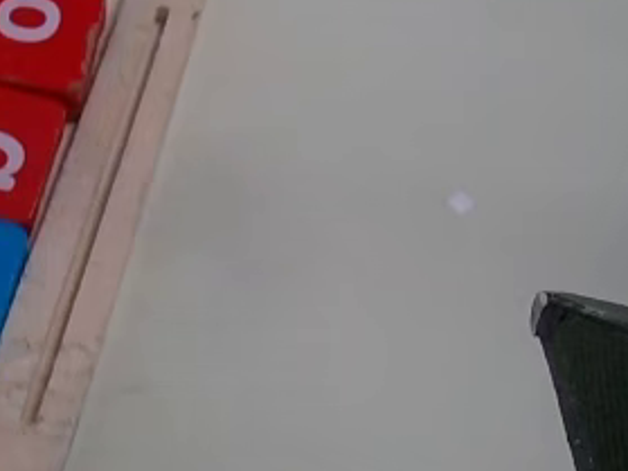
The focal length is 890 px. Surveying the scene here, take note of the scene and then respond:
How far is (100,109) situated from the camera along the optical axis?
18.1 centimetres

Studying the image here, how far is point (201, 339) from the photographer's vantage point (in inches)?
6.49

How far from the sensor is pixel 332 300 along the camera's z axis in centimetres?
17.7

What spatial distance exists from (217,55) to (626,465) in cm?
13.6

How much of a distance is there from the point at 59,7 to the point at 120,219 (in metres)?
0.05

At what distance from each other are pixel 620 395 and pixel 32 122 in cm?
12.4

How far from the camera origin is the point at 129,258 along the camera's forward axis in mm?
169

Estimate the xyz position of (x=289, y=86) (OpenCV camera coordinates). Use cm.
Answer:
(-0.6, -3.3, 20.0)

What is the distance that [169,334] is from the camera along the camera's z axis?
0.536 ft

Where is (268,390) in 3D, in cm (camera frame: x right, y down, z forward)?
(-0.8, 2.8, 16.4)

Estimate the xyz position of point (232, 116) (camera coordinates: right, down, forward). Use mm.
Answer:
(-18, -26, 192)

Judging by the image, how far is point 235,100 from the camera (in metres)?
0.19

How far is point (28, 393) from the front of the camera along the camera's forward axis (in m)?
0.15

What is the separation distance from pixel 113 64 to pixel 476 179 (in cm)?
8.1

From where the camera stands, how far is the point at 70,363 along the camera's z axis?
0.15m

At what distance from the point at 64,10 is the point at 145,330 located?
75 mm

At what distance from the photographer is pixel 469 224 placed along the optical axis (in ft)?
0.64
